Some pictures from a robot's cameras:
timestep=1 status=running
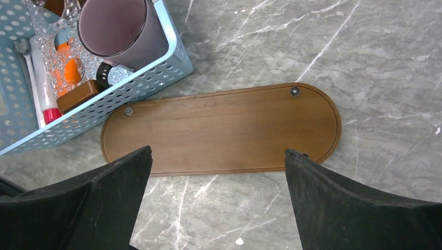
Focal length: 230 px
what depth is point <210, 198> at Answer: 12 inches
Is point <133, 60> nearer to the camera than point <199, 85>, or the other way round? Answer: point <133, 60>
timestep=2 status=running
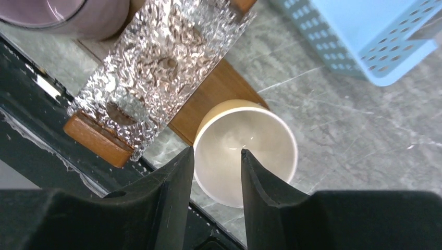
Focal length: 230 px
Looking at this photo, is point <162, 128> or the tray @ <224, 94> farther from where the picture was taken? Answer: the tray @ <224, 94>
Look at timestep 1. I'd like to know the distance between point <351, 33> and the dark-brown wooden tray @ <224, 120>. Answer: 7 inches
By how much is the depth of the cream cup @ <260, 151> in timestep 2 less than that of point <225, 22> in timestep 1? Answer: 3 inches
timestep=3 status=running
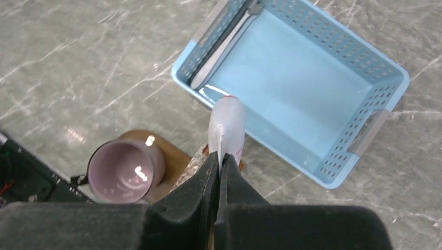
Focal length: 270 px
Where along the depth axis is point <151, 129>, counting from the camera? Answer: 19 inches
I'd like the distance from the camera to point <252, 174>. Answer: 18 inches
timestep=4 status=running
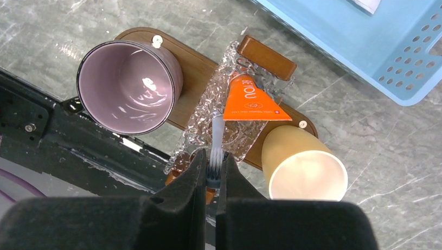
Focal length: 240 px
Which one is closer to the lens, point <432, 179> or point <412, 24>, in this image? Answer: point <412, 24>
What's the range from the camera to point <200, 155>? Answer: 5 inches
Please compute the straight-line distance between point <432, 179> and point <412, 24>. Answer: 10 inches
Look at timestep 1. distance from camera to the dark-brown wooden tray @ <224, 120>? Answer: 11 inches
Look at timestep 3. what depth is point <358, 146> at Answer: 15 inches
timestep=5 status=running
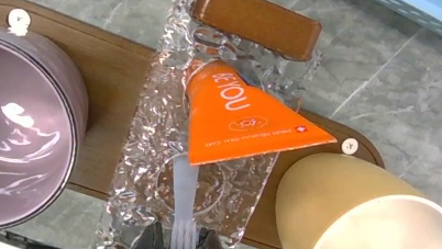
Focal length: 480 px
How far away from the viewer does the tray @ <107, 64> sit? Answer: 11 inches
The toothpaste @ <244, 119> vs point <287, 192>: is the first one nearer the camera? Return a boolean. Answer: true
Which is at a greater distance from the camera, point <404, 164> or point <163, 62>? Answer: point <404, 164>
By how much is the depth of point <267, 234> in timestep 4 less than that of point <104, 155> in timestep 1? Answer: 11 inches
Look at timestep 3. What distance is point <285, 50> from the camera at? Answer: 18 inches
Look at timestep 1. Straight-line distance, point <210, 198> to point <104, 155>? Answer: 6 inches
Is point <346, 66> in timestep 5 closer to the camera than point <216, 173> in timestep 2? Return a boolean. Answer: false
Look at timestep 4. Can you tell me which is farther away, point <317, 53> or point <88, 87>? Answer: point <317, 53>
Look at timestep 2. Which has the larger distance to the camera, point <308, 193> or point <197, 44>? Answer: point <308, 193>
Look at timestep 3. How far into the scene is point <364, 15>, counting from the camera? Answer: 18 inches
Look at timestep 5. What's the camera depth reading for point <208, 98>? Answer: 8 inches
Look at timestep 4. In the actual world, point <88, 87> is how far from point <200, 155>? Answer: 6 inches
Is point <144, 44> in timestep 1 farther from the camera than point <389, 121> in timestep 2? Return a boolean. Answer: false
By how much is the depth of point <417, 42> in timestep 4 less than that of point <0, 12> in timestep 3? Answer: 8 inches
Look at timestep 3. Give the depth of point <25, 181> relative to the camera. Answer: 18 inches
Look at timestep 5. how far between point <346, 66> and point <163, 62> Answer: 6 inches
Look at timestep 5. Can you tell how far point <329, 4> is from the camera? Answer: 13 inches
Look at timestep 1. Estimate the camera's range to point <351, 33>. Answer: 11 inches
